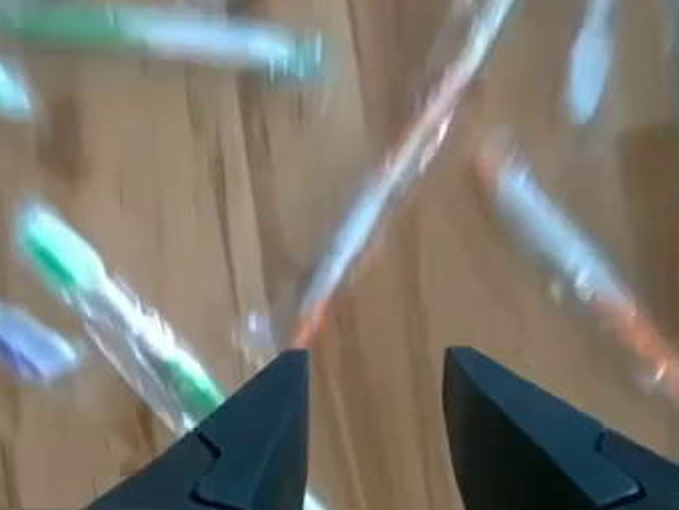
Need depth of pixel [326, 9] from the camera. I need it in cm. Round it.
24 cm.

Is pixel [326, 155] in excess of 45 cm from the lens?
No.

How far would I have to move to get from pixel [104, 349] to pixel [452, 45] in a straight line (cm)? Round it.
16 cm.

Looking at this photo, what's the depth of pixel [104, 349] (cm)? Round it.
22 cm.

What depth does the camera see pixel [452, 45] at (cm)? Round it.
24 cm.

